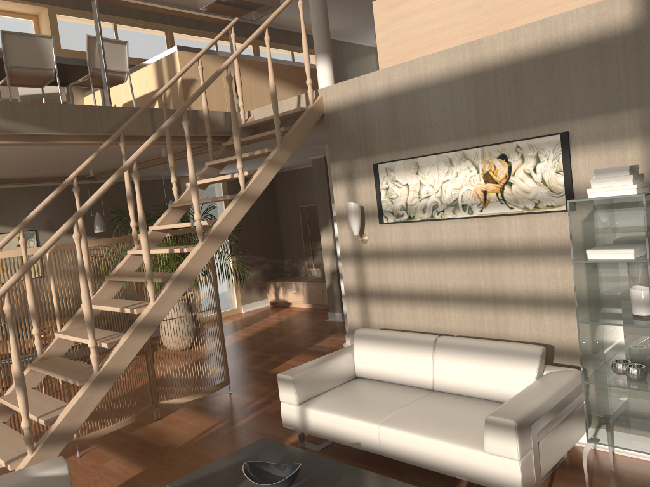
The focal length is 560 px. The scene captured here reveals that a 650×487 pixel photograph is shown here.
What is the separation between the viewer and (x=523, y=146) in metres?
3.64

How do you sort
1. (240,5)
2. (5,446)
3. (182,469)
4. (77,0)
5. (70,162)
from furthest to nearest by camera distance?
(77,0), (240,5), (70,162), (182,469), (5,446)

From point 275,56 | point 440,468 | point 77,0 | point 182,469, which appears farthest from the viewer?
point 275,56

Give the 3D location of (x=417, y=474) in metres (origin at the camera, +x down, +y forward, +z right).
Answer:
(1.43, 3.47, 0.57)

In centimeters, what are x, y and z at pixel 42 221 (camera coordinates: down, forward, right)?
(-29, 745, -374)

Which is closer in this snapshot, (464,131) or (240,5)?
(464,131)

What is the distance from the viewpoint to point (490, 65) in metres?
3.73

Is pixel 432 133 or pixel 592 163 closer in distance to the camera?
pixel 592 163

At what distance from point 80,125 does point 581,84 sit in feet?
11.8

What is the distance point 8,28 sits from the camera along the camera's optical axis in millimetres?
7526

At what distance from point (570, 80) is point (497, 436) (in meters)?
2.13

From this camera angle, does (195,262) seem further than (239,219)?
No

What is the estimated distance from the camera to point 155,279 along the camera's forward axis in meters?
3.80

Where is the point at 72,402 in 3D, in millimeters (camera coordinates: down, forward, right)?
(926, 3265, -1467)

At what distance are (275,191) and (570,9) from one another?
730cm

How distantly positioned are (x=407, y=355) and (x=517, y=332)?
767 mm

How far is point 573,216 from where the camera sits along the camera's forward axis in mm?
2922

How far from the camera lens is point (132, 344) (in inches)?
138

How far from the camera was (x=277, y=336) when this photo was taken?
7.65 m

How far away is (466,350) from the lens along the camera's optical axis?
362 cm

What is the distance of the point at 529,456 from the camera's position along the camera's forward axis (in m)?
2.81

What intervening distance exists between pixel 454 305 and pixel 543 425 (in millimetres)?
1349

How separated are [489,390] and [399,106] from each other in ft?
7.08
